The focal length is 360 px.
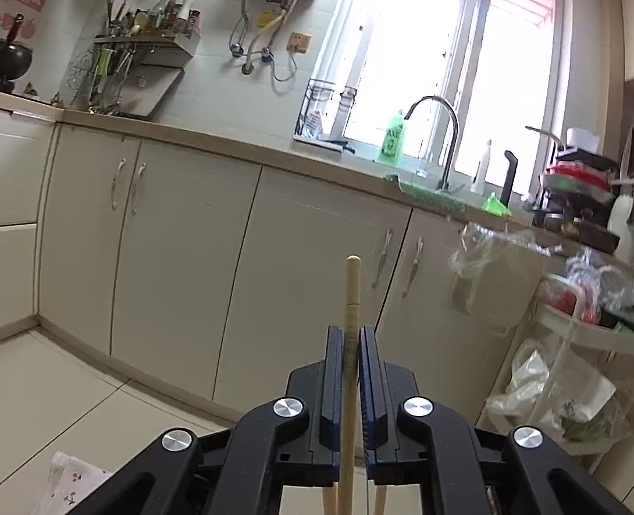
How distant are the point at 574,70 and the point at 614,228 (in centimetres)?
85.3

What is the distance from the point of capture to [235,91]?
1.368 meters

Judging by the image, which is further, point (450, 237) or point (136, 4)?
point (136, 4)

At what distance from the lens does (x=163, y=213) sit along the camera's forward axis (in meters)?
0.895

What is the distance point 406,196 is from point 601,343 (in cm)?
55.7

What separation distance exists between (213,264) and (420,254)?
519 mm

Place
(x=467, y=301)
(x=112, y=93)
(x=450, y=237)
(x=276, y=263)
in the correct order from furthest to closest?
(x=112, y=93) → (x=276, y=263) → (x=450, y=237) → (x=467, y=301)

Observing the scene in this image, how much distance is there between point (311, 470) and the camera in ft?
0.221

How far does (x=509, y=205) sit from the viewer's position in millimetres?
1309

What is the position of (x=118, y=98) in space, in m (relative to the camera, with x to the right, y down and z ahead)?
(-0.872, -0.669, 1.266)

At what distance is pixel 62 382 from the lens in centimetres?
85.3

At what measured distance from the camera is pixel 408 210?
0.822 metres

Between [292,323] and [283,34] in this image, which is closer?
[292,323]

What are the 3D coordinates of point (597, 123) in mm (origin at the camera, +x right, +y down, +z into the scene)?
(1267, -607, 1179)

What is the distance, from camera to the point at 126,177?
89.4cm

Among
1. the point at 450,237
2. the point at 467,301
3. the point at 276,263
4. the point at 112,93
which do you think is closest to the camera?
the point at 467,301

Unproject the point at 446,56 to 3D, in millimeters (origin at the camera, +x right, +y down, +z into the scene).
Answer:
(582, -926, 1384)

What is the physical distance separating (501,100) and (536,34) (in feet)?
1.633

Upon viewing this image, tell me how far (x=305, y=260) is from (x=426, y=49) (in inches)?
47.88

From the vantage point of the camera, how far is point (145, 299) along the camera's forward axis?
94.1cm

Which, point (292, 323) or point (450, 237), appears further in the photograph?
point (292, 323)

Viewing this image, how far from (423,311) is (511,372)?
279 millimetres

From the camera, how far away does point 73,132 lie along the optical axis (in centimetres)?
89.9
